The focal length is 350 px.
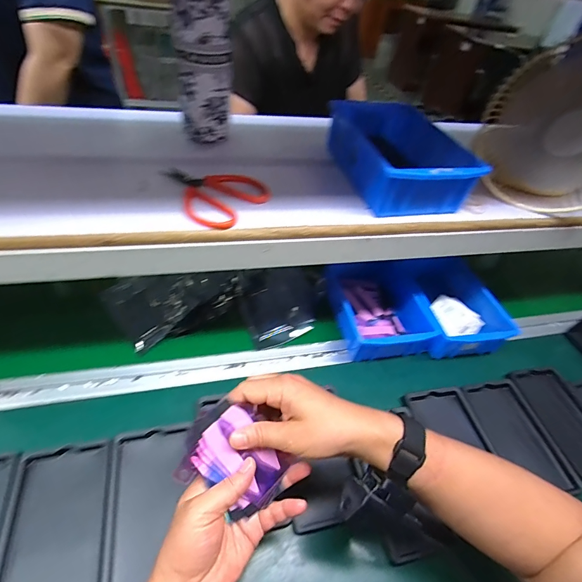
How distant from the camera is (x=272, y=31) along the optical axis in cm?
83.6

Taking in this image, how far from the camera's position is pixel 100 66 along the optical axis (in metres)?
0.91

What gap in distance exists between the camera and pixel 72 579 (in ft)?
1.08

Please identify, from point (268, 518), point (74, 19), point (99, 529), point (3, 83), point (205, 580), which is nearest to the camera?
point (205, 580)

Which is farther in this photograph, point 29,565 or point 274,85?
point 274,85

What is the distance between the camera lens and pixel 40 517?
1.172 feet

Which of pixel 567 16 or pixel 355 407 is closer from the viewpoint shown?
pixel 355 407

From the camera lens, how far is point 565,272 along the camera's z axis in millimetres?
743

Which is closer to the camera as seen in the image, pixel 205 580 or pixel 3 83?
pixel 205 580

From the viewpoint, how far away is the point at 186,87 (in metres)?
0.44

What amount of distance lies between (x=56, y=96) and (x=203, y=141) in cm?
50.0

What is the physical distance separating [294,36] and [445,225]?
0.70m

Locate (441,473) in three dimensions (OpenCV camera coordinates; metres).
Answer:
(0.130, 0.157, 0.305)

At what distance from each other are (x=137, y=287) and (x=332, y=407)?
0.38 metres

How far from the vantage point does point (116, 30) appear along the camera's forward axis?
2127 millimetres

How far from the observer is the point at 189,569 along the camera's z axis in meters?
0.26

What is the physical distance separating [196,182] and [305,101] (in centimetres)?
70.2

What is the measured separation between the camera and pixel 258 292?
2.005 ft

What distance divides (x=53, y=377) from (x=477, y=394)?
0.60 metres

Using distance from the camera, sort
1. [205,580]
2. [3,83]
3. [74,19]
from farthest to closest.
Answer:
1. [3,83]
2. [74,19]
3. [205,580]

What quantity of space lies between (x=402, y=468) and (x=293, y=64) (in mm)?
950

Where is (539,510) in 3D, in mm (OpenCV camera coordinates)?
(207, 183, 295)

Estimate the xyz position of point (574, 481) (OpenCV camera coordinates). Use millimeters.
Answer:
(363, 244, 453)
